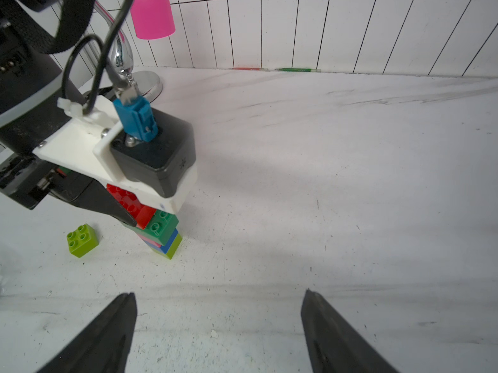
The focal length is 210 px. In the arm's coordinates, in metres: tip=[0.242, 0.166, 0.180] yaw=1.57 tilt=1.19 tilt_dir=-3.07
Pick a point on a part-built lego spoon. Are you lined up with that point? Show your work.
Part-built lego spoon: pixel (164, 237)
Where the gripper would land if lowered straight down: (246, 348)
Error right in the picture ≈ -0.081 m
Error up in the picture ≈ 0.091 m
Picture right, in the arm's axes = (cos(yaw), sin(yaw)) = (cos(1.57), sin(1.57)) = (0.001, 1.000)
Picture up, in the arm's axes = (-sin(yaw), cos(yaw)) = (-1.000, 0.001)
Move = error right · picture right + error up · picture up = -0.081 · (0.001, 1.000) + 0.091 · (-1.000, 0.001) = (-0.091, -0.081) m
New position = tip + move = (0.242, 0.166) + (-0.091, -0.081) = (0.151, 0.085) m
Distance to move = √((-0.091)² + (-0.081)²) = 0.122 m
Lined up (within 0.02 m)? 0.122 ≥ 0.02, so no
